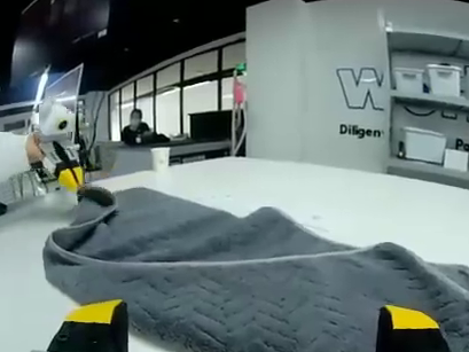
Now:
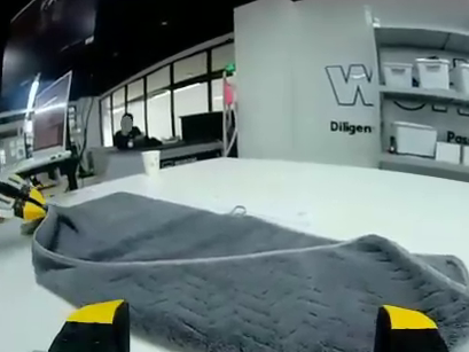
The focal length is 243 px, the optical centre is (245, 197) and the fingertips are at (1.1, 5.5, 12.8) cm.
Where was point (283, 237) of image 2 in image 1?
[300, 242]
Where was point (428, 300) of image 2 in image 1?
[443, 311]
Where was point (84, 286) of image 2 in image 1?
[95, 285]
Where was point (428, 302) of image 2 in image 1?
[443, 312]
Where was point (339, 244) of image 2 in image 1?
[356, 251]
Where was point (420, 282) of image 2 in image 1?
[435, 292]
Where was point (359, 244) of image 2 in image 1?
[375, 251]
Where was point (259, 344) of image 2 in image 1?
out of view
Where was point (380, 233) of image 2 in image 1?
[395, 241]
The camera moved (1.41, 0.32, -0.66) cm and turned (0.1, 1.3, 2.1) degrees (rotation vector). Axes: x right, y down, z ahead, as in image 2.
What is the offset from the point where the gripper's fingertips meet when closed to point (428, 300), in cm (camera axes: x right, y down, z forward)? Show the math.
Same point in image 1: (443, 311)
Lens distortion: too large to triangulate
Estimated depth ~ 14.1 cm
Right of the camera ~ 14.8 cm
Down from the camera ~ 8.3 cm
From the fingertips = (right, down, depth) - fingertips = (14.8, 8.3, 14.1) - (1.1, 5.5, 12.8) = (13.7, 2.8, 1.3) cm
Between the fingers? no
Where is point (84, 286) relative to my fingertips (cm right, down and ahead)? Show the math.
Same point in image 1: (95, 285)
Lens distortion: too large to triangulate
Estimated depth ~ 19.9 cm
Right of the camera ~ -16.6 cm
Down from the camera ~ 9.1 cm
From the fingertips = (right, down, depth) - fingertips = (-16.6, 9.1, 19.9) - (1.1, 5.5, 12.8) = (-17.7, 3.6, 7.1) cm
Between the fingers? no
